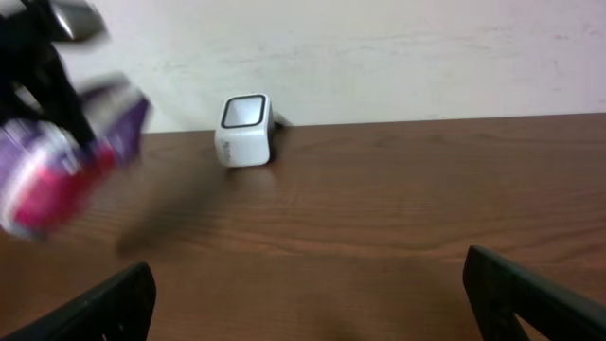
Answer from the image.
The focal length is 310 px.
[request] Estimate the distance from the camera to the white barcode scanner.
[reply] approx. 0.484 m
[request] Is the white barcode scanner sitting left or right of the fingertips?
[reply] left
